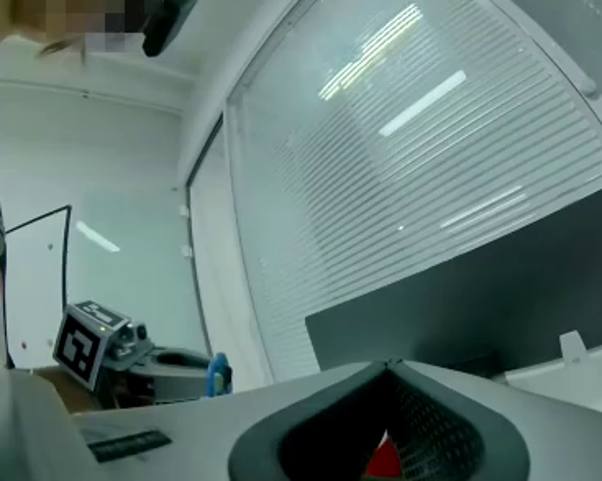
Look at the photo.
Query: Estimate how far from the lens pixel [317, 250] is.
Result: 756 millimetres
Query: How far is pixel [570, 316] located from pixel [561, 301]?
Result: 29 millimetres
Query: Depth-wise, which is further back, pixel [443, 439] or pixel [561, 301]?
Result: pixel [561, 301]
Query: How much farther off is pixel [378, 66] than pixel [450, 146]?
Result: 159 millimetres
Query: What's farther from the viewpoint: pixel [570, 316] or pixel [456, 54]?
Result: pixel [456, 54]
